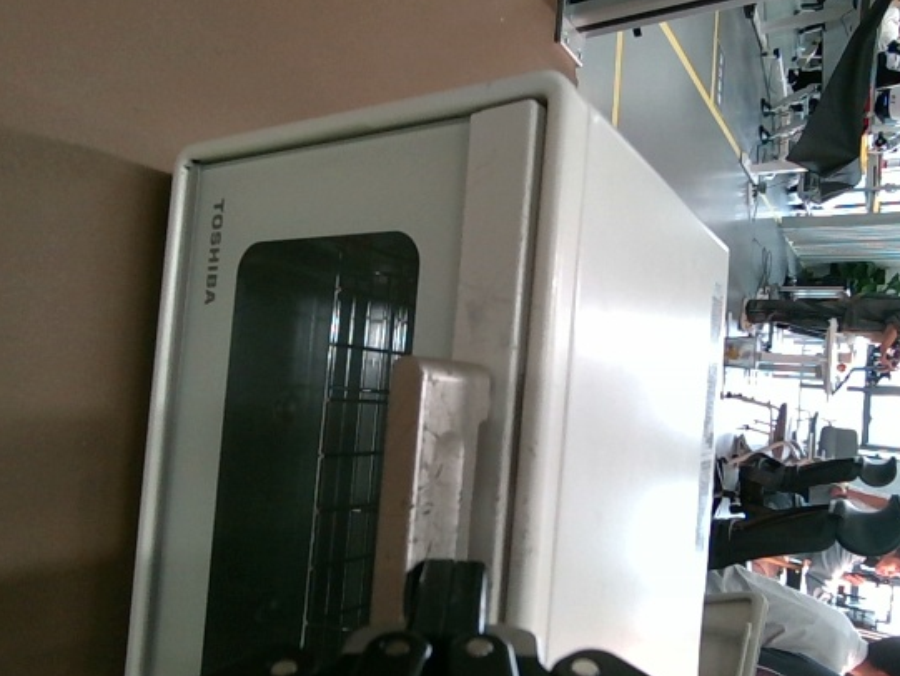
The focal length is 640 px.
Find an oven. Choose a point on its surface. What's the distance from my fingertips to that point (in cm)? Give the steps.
Where the fingertips would meet: at (462, 586), depth ≈ 15.5 cm
Oven: at (441, 313), depth ≈ 18.9 cm
Ahead = object depth - fingertip depth = 18.9 - 15.5 = 3.4 cm
Right of the fingertips ≈ -0.8 cm
Down from the fingertips ≈ -6.9 cm
Total distance = sqrt(ahead^2 + right^2 + down^2) = sqrt(3.4^2 + (-0.8)^2 + (-6.9)^2) = 7.7 cm
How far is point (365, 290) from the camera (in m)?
0.224
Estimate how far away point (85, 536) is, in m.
0.267
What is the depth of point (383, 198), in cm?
20.5
